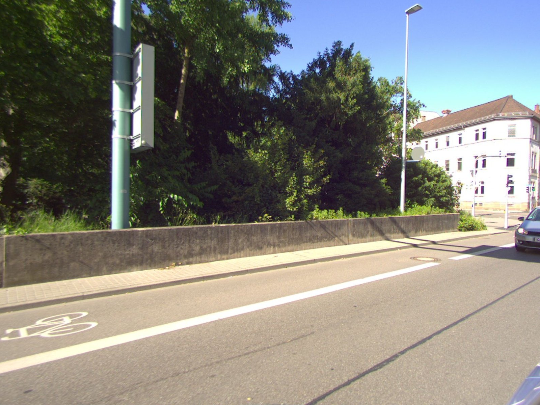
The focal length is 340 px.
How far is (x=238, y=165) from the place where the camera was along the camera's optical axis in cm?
1000

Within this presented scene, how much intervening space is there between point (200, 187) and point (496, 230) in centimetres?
1508

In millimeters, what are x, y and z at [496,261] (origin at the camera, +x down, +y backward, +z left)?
(1419, -8271, -5680)

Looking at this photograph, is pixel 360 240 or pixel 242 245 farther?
pixel 360 240

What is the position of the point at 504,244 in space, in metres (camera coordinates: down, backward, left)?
(1.42, -11.56, -8.25)

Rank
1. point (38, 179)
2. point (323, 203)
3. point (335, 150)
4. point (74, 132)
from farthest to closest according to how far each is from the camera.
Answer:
point (38, 179) > point (323, 203) > point (335, 150) > point (74, 132)

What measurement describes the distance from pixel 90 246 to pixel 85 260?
0.24m

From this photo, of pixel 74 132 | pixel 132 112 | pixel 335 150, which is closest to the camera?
pixel 132 112

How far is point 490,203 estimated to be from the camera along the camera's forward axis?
4518 centimetres

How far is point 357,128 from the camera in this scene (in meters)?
13.2

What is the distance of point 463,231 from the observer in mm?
14833

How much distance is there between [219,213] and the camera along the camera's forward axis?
9508 millimetres

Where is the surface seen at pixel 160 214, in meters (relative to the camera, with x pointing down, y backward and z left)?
(0.29, -8.66, 2.80)

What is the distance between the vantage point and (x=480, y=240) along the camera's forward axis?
42.5 ft

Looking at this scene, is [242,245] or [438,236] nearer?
[242,245]

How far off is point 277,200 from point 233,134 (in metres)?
4.96

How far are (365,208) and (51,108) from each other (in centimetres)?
1071

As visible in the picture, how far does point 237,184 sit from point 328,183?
3.92m

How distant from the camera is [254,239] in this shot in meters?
8.30

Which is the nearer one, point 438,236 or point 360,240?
point 360,240

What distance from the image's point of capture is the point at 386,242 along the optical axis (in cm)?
1119

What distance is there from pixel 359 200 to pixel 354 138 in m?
2.33

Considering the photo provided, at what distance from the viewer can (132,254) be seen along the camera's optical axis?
6.51m
